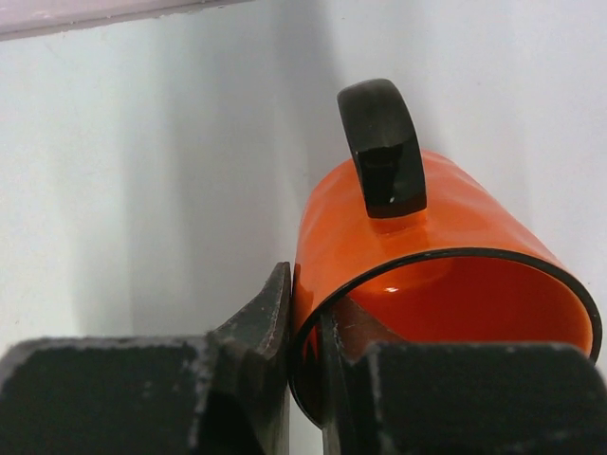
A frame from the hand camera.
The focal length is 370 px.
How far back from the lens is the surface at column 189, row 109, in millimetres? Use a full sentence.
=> The z-distance from the camera to the surface at column 189, row 109 is 196 millimeters.
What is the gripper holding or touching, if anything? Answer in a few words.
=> The rim of an orange mug
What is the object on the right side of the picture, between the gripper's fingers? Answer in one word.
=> Mug
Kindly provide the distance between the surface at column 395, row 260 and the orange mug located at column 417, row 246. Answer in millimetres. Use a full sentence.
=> Measured point to point, the surface at column 395, row 260 and the orange mug located at column 417, row 246 are 7 millimeters apart.
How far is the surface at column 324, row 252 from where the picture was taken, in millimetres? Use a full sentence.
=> In camera coordinates, the surface at column 324, row 252 has a depth of 112 millimeters.
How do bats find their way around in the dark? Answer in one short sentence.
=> Many bats use echolocation, making calls and listening for the echoes.
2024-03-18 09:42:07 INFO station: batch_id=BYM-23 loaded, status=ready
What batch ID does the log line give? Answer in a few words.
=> BYM-23
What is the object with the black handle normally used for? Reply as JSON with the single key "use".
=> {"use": "drinking hot or cold drinks"}
